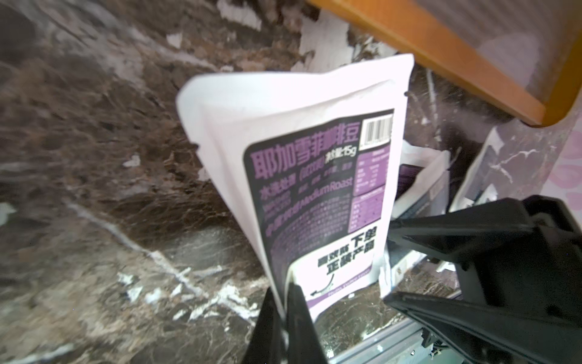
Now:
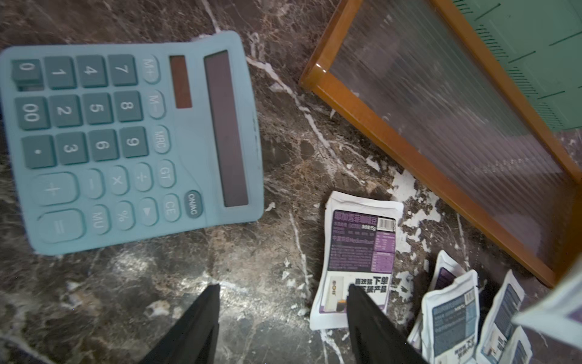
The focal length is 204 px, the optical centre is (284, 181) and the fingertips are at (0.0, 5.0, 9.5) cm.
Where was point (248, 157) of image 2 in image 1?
out of view
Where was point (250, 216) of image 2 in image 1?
out of view
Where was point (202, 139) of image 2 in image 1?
out of view
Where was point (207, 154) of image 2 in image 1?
out of view
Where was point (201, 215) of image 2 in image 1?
out of view
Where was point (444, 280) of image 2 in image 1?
[405, 179]
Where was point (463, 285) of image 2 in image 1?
[429, 178]
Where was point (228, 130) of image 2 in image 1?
out of view
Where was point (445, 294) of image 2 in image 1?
[406, 200]
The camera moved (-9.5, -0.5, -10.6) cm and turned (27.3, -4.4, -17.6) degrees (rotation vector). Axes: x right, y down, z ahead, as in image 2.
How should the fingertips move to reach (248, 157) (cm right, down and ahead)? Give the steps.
In image 1: out of view, so can't triangulate
Depth by eye ≈ 13.4 cm
Right of the camera = (x - centre x) · depth / focal length = (248 - 284) · 13.4 / 204 = -2.4 cm
Down from the camera = (y - centre y) · depth / focal length = (157 - 181) · 13.4 / 204 = -1.6 cm
Offset = (right, down, depth) - fingertips = (-2.4, -1.6, 13.4) - (0.0, 5.0, 9.5) = (-2.4, -6.6, 3.9) cm
Between the fingers? no
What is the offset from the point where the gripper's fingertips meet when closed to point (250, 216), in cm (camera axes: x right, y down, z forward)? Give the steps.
In image 1: out of view, so can't triangulate
Depth by eye ≈ 13.7 cm
Right of the camera ≈ -2.2 cm
Down from the camera ≈ 2.2 cm
Offset = (right, down, depth) - fingertips = (-2.2, 2.2, 13.7) - (0.0, 5.0, 9.5) = (-2.2, -2.8, 4.2) cm
Between the fingers? no
